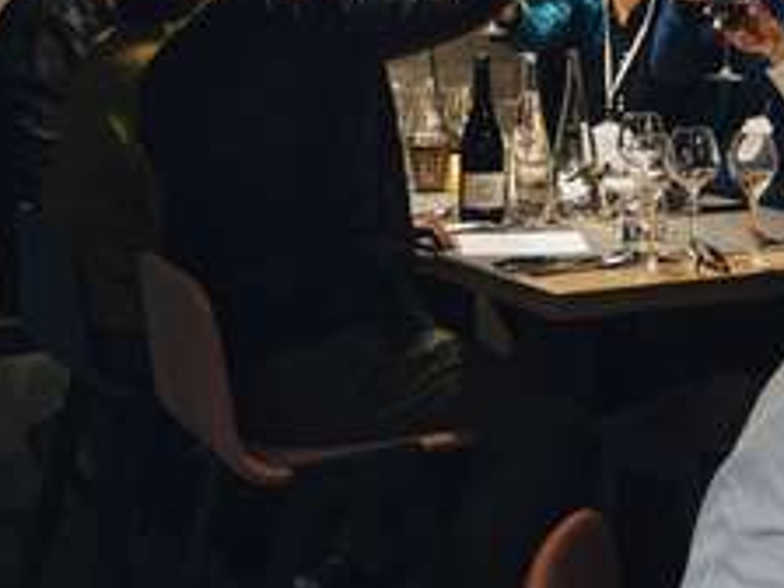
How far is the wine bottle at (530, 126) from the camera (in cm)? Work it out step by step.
Edges: (527, 53), (530, 218)
Actual span ≈ 31.3 cm
Span in pixels = √((530 − 527)² + (218 − 53)²) = 165 px
Focal length ≈ 2260 px
Distance from the camera = focal length × actual span / span in pixels = 2260 × 31.3 / 165 = 428.7 cm
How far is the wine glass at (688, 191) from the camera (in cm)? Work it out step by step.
Edges: (701, 127), (696, 262)
Actual span ≈ 22.9 cm
Span in pixels = √((701 − 696)² + (262 − 127)²) = 135 px
Distance from the camera = focal length × actual span / span in pixels = 2260 × 22.9 / 135 = 383.4 cm
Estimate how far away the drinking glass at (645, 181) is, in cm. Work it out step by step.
Edges: (648, 112), (648, 265)
Actual span ≈ 26.5 cm
Span in pixels = 265 − 112 = 153 px
Distance from the camera = focal length × actual span / span in pixels = 2260 × 26.5 / 153 = 391.4 cm
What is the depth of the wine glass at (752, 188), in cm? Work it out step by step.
Edges: (751, 117), (751, 249)
Actual span ≈ 22.7 cm
Span in pixels = 249 − 117 = 132 px
Distance from the camera = focal length × actual span / span in pixels = 2260 × 22.7 / 132 = 388.7 cm
